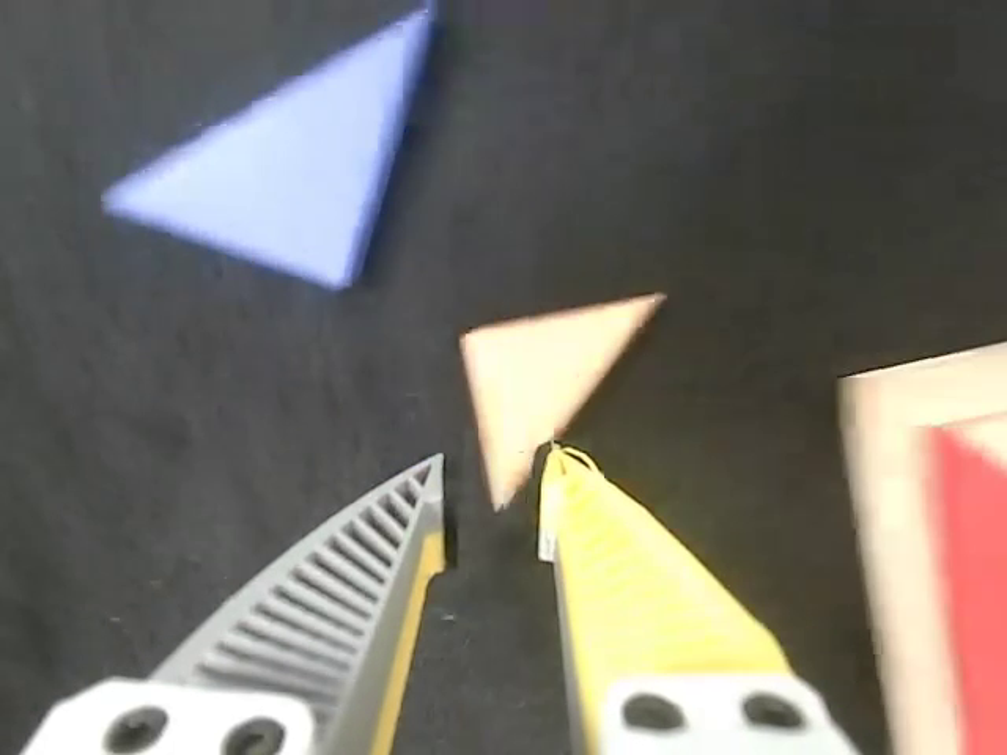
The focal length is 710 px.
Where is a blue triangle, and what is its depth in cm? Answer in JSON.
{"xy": [285, 158], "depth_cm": 14.0}
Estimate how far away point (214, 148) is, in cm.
14.1
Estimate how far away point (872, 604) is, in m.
0.144
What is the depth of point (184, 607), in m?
0.159
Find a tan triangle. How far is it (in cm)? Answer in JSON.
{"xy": [551, 370], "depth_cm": 14.3}
